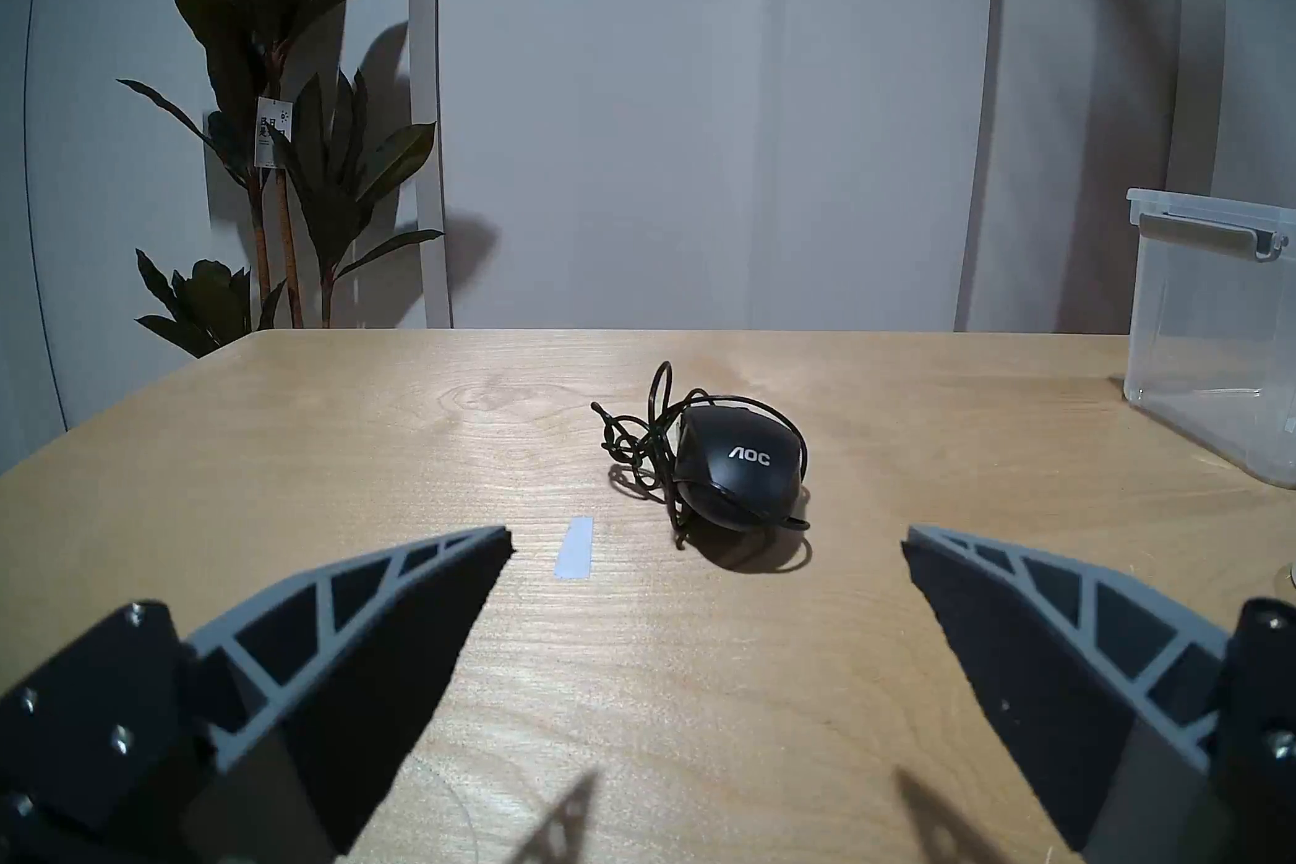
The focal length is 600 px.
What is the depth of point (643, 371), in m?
0.472
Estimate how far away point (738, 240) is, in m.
1.558
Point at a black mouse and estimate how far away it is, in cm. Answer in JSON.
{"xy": [740, 461], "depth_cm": 23.9}
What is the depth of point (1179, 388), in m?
0.384
